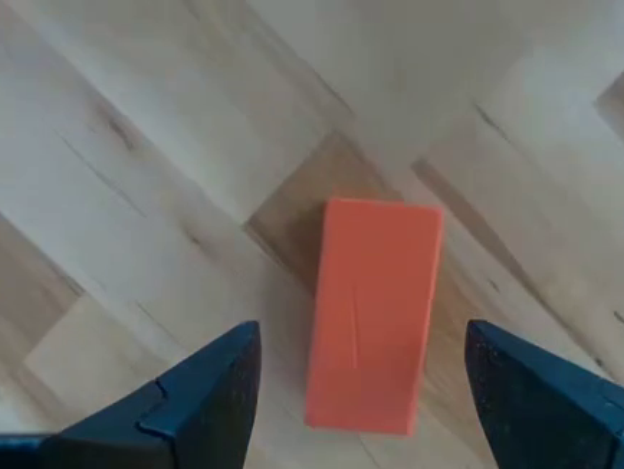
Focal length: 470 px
Tell me whether the hand should shift up or down, as the wrist camera sees it, to point at the orange block at (x=383, y=236).
=> In the gripper's camera frame, the direction toward the orange block at (x=383, y=236) is up.
depth from camera for the orange block at (x=383, y=236)
(in centimetres) No need to be exact.
=> The depth of the orange block at (x=383, y=236) is 12 cm.
